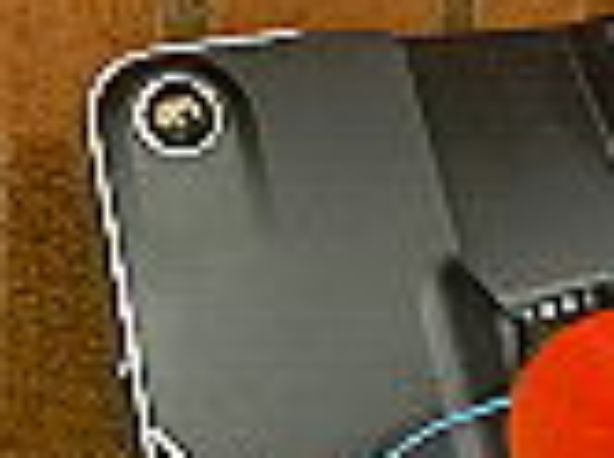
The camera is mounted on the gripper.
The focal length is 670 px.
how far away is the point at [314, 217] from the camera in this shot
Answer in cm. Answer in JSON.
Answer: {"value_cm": 44.2}
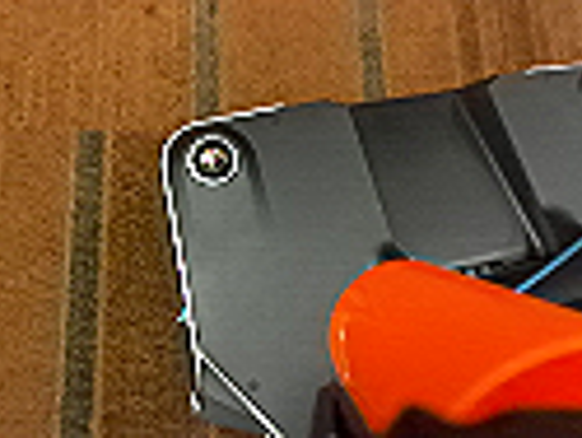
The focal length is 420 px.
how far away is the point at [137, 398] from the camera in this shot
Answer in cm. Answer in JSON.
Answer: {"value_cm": 65.2}
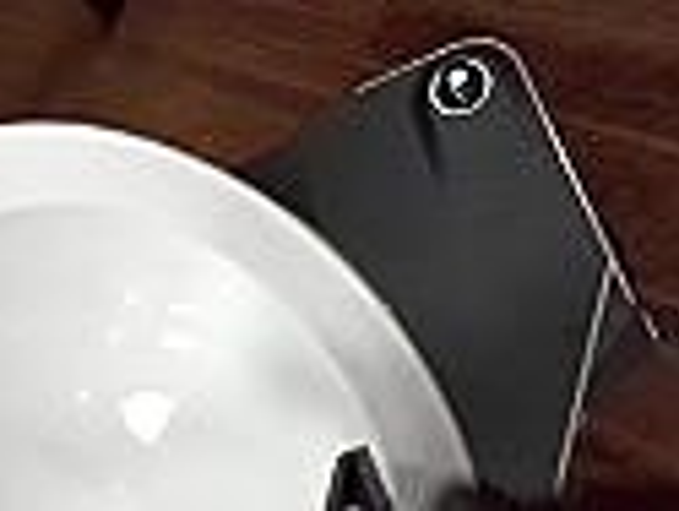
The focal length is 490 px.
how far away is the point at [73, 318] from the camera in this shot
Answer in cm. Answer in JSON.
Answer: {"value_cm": 14.8}
